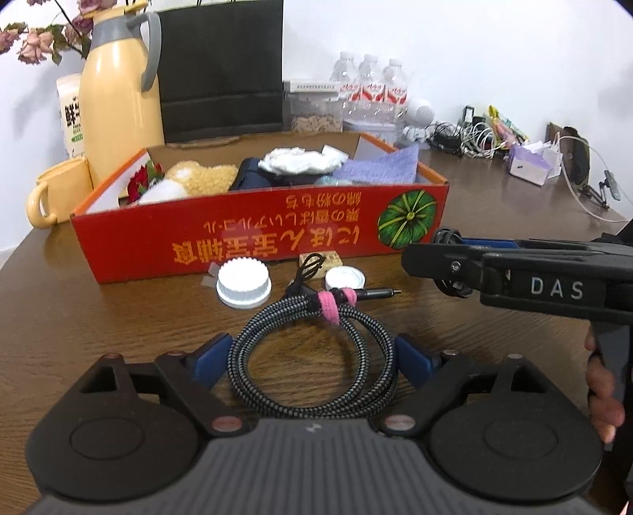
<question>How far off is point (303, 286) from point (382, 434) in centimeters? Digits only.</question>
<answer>15</answer>
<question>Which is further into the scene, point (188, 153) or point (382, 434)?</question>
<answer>point (188, 153)</answer>
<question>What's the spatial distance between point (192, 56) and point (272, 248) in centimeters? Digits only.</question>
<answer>45</answer>
